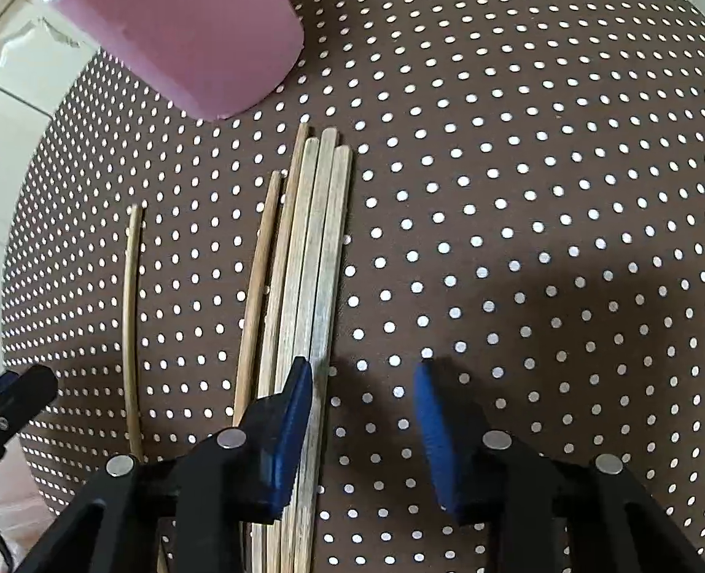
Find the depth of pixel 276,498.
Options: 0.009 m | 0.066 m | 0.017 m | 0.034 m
0.066 m
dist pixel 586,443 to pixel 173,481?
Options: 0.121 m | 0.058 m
0.121 m
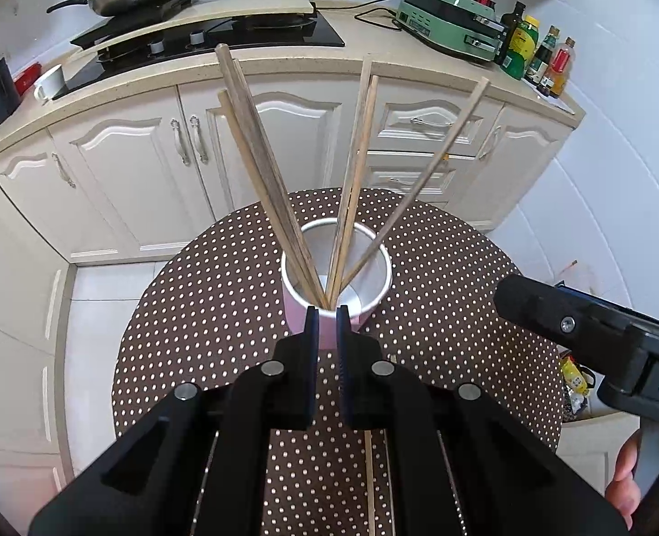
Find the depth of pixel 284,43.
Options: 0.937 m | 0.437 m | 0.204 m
0.437 m
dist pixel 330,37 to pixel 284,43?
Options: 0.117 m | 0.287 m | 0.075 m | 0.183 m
0.117 m
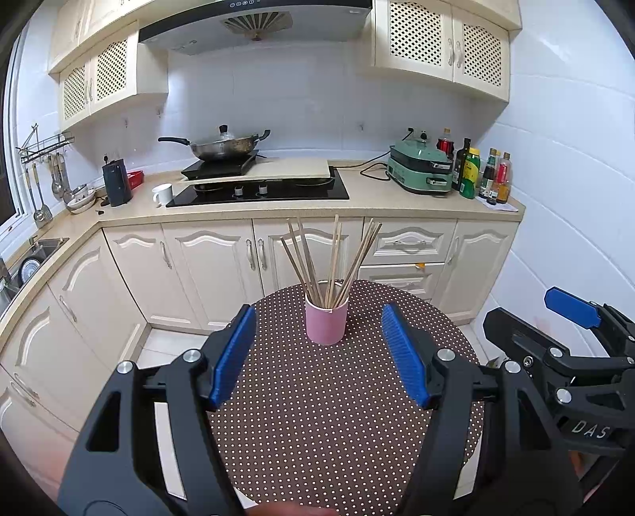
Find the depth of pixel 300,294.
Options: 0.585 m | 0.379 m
0.585 m
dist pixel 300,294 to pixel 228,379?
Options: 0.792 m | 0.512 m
0.512 m
